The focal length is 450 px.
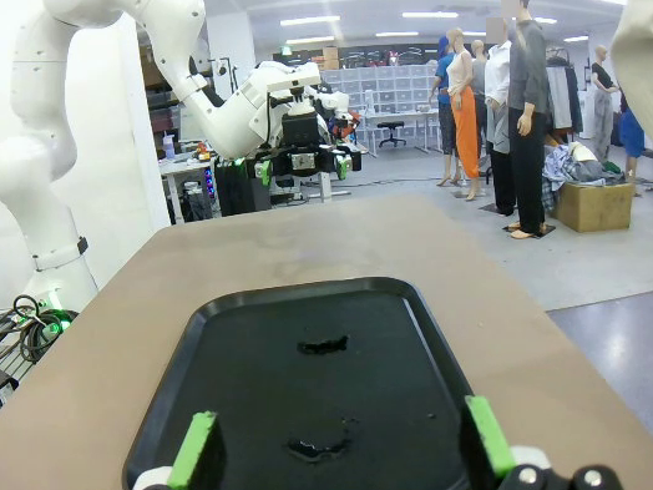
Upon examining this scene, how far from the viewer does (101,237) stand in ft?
6.145

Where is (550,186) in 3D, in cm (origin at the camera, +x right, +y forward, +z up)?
(185.6, 345.2, 50.3)

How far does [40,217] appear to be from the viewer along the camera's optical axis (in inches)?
28.29

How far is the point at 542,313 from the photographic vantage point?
1.373ft

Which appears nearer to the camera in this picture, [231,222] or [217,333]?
[217,333]

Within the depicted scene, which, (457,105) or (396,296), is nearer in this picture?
(396,296)

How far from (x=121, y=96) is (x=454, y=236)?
1.596 metres

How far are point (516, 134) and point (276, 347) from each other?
3026 mm

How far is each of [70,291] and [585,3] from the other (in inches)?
265.30

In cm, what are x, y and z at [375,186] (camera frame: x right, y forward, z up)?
(50.0, 456.0, 59.4)

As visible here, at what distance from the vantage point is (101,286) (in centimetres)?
194.9

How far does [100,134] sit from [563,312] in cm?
233.0

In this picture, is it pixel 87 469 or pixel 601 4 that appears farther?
pixel 601 4

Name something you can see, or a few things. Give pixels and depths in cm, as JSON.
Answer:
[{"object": "black tray", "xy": [307, 384], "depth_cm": 36.7}]

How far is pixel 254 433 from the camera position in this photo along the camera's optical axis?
31.4 cm

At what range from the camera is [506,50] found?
10.139 feet

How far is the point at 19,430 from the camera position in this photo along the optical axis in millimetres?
328

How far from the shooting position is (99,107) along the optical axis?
5.586 feet
